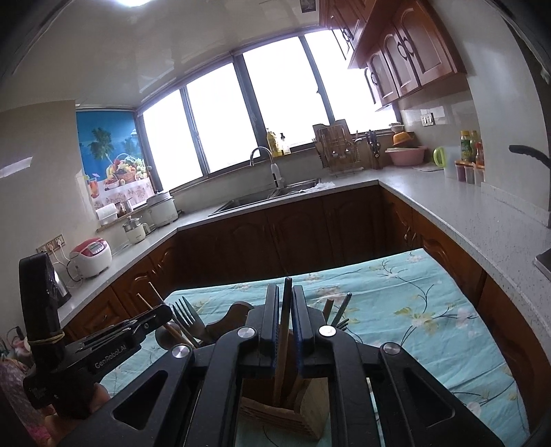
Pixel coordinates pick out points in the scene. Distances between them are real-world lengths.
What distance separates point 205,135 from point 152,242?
121.6 centimetres

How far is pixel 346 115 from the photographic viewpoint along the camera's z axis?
159.0 cm

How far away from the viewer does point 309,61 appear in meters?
1.410

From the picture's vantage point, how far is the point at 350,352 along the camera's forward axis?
0.062 meters

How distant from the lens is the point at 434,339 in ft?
0.764

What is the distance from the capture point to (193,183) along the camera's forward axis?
6.506ft

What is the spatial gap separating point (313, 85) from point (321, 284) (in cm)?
180.0

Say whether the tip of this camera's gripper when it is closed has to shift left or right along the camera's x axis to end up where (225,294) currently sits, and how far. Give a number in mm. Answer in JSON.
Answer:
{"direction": "left", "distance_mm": 147}

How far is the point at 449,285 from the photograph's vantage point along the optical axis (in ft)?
1.019

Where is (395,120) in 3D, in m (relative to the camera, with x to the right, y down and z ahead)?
(1.045, -1.057, 1.508)

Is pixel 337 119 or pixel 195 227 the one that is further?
pixel 337 119

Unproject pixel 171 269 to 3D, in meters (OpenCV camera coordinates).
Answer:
(-0.764, 0.231, 1.343)

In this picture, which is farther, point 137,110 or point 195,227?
point 137,110

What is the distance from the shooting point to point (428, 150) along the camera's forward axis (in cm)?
122.7

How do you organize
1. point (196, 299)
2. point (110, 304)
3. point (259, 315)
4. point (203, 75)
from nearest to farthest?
1. point (259, 315)
2. point (196, 299)
3. point (110, 304)
4. point (203, 75)

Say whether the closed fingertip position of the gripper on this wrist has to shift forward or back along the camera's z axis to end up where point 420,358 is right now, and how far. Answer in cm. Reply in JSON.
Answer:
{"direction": "forward", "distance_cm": 8.9}

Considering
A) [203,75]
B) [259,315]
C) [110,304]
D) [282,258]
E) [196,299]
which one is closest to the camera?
[259,315]

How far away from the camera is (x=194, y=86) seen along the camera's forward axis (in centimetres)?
163.9

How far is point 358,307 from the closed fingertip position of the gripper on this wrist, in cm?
29.5

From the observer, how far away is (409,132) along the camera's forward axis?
4.375 feet

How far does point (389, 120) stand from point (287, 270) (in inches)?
62.26

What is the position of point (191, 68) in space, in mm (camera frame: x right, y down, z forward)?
(-893, -1689, 1492)

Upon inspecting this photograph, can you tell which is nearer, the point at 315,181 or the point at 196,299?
the point at 196,299

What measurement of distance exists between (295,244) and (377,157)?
88.6 centimetres

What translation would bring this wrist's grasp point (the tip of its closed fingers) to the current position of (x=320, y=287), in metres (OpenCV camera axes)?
(0.088, 0.077, 0.327)

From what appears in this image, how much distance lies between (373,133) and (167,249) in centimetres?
169.2
